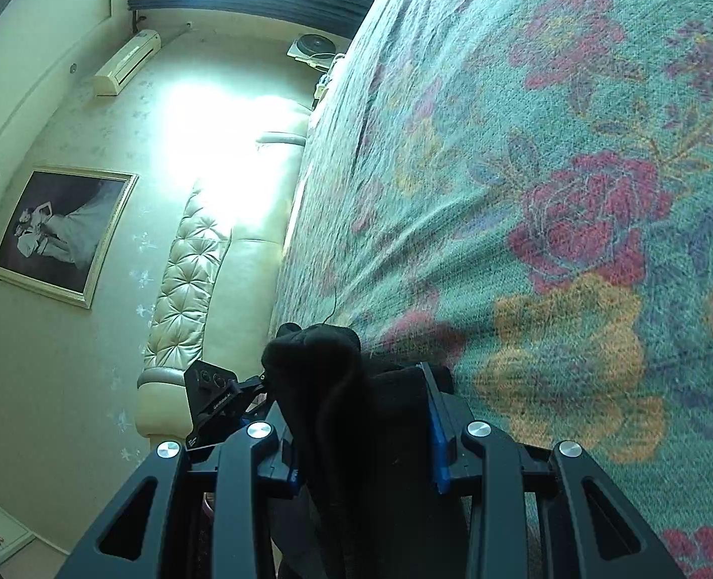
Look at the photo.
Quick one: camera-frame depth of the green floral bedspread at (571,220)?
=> 9.5 cm.
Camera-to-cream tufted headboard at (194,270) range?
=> It's roughly 128.8 cm from the lens.
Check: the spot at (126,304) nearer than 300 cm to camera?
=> yep
